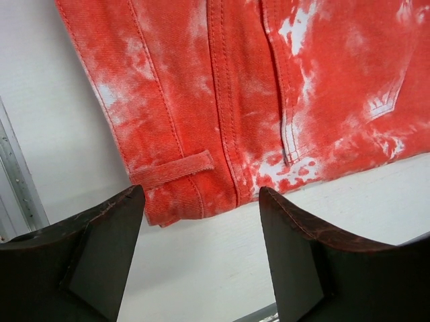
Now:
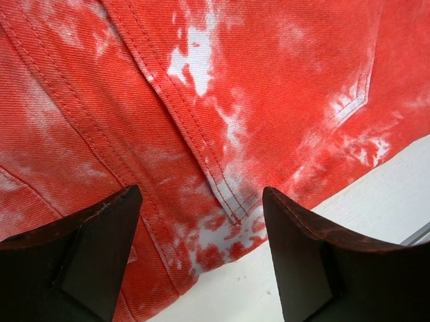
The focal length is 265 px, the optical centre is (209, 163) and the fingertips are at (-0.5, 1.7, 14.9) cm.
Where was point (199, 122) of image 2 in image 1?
[289, 71]
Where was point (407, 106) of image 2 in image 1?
[420, 125]
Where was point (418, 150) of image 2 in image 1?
[425, 162]
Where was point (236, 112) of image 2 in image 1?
[311, 76]
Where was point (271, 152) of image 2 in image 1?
[325, 117]
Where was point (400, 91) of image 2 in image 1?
[417, 112]
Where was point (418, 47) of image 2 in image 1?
out of view
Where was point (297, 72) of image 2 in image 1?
[352, 68]
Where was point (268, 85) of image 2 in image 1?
[333, 68]
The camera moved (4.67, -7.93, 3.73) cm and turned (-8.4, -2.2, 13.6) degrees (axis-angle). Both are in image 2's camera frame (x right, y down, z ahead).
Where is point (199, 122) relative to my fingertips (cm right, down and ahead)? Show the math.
In image 1: (289, 71)
Lens distortion: small
Without the rotation = (289, 71) rotated by (8.4, 2.2, -13.6) degrees = (275, 4)
Parallax in y = 4 - 122 = -118 px
Pixels from centre = 4 - 163 = -159 px
Depth = (focal length × move down - pixels from centre × move ahead) / parallax = (265 × (-7.93) - (-159) × 3.73) / (-118) = (-2101.45 - (-593.07)) / (-118) = -1508.38 / (-118) = 12.8 cm
Right of the camera = (x - centre x) × depth / focal length = (199 - 209) × 12.8 / 265 = -0.5 cm
Down from the camera = (y - centre y) × depth / focal length = (122 - 163) × 12.8 / 265 = -2.0 cm
From the fingertips = (right, down, depth) - fingertips = (-0.5, -2.0, 12.8) - (-0.5, 1.7, 14.9) = (0.0, -3.7, -2.1) cm
Between the fingers? no
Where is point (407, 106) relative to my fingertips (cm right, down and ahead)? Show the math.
In image 1: (420, 125)
Lens distortion: small
Without the rotation = (420, 125) rotated by (8.4, 2.2, -13.6) degrees = (427, 28)
Parallax in y = 28 - 106 = -78 px
Pixels from centre = 28 - 163 = -135 px
Depth = (focal length × move down - pixels from centre × move ahead) / parallax = (265 × (-7.93) - (-135) × 3.73) / (-78) = (-2101.45 - (-503.55)) / (-78) = -1597.9 / (-78) = 20.5 cm
Right of the camera ≈ 15.5 cm
Down from the camera ≈ -4.5 cm
From the fingertips = (right, down, depth) - fingertips = (15.5, -4.5, 20.5) - (-0.5, 1.7, 14.9) = (16.0, -6.2, 5.6) cm
Between the fingers? no
